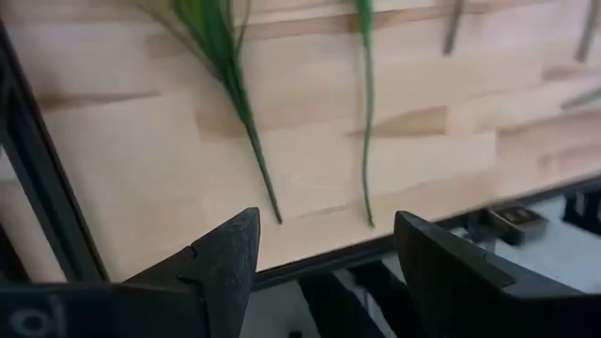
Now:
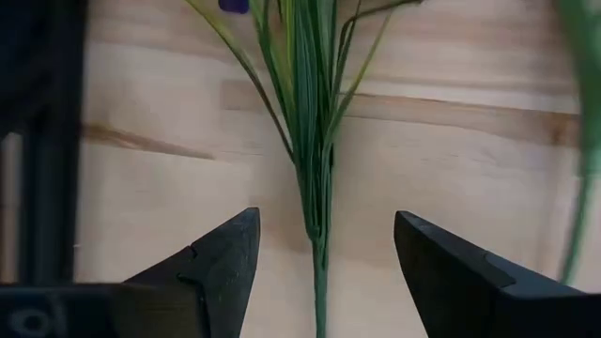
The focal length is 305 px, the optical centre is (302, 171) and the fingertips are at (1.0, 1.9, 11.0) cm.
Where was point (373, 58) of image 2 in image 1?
out of view
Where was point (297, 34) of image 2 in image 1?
out of view
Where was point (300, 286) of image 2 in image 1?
[244, 157]
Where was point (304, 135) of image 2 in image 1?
[220, 53]
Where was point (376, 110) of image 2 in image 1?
[261, 33]
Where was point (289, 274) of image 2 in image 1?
[234, 152]
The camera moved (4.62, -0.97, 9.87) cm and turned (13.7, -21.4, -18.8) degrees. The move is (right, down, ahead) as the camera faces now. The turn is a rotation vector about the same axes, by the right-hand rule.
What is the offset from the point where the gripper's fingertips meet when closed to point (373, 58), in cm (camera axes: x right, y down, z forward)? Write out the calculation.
Match in image 1: out of view, so can't triangulate
Depth by eye ~ 15.0 cm
Right of the camera = (x - centre x) * depth / focal length = (373 - 302) * 15.0 / 305 = 3.5 cm
Down from the camera = (y - centre y) * depth / focal length = (58 - 171) * 15.0 / 305 = -5.6 cm
From the fingertips = (right, down, depth) - fingertips = (3.5, -5.6, 15.0) - (1.0, 1.9, 11.0) = (2.5, -7.5, 4.0) cm
Between the fingers? no
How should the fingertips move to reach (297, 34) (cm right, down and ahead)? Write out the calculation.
Match in image 1: out of view, so can't triangulate
Depth by eye ~ 14.4 cm
Right of the camera = (x - centre x) * depth / focal length = (297 - 302) * 14.4 / 305 = -0.2 cm
Down from the camera = (y - centre y) * depth / focal length = (34 - 171) * 14.4 / 305 = -6.5 cm
From the fingertips = (right, down, depth) - fingertips = (-0.2, -6.5, 14.4) - (1.0, 1.9, 11.0) = (-1.2, -8.4, 3.4) cm
Between the fingers? no
